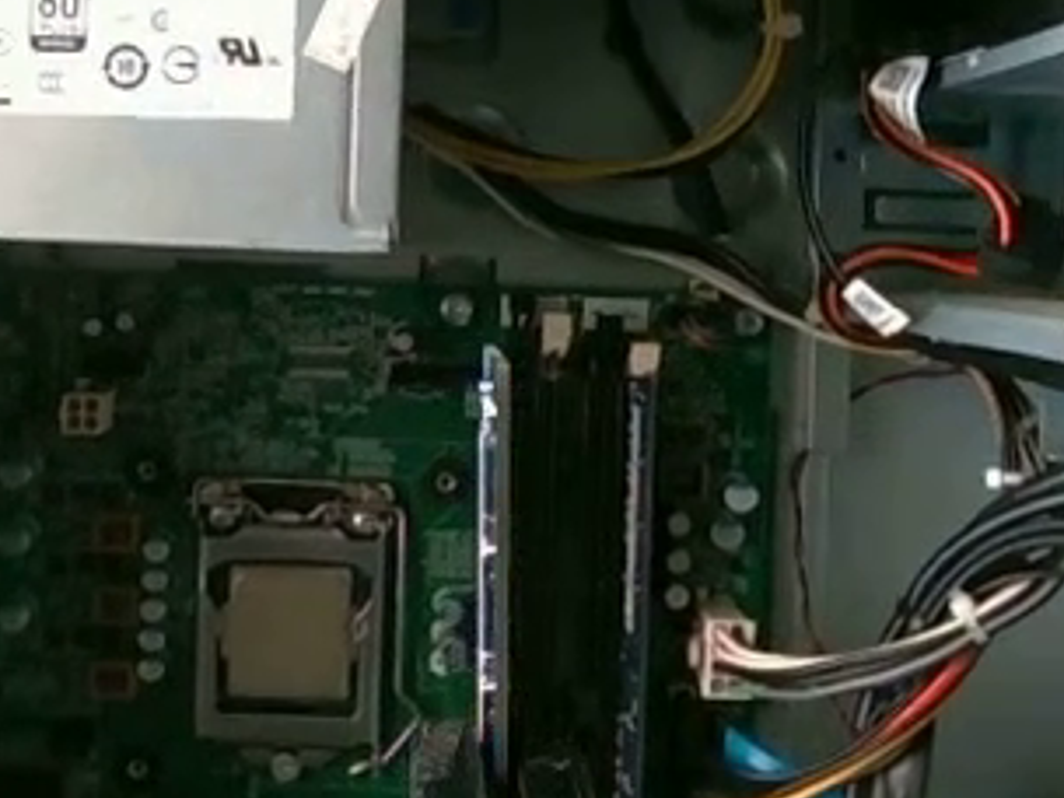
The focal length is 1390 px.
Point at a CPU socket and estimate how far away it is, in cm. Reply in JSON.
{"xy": [295, 554], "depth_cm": 34.3}
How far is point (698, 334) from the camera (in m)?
0.342
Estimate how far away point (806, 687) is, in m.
0.305
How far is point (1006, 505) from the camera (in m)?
0.294
